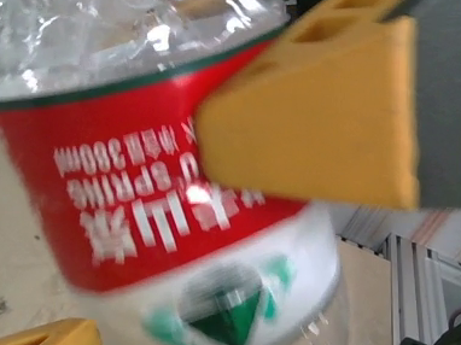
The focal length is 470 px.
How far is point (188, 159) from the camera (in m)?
0.08
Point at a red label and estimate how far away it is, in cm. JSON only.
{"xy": [105, 156], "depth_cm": 7.7}
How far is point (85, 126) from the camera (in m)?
0.07
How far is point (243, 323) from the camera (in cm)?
9.5
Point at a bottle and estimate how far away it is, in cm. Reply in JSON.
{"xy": [105, 27], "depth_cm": 7.8}
